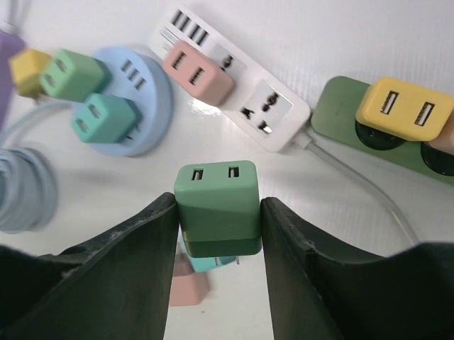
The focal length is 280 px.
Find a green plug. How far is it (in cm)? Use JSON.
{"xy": [216, 194], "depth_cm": 12.5}
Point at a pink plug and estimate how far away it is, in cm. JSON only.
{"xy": [196, 74], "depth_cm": 18.8}
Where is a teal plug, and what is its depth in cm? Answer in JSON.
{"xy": [106, 118], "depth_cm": 22.3}
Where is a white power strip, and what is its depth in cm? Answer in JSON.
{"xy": [262, 105], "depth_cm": 21.9}
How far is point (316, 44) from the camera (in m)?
0.229
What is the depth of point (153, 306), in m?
0.094
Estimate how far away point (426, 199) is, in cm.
21.1
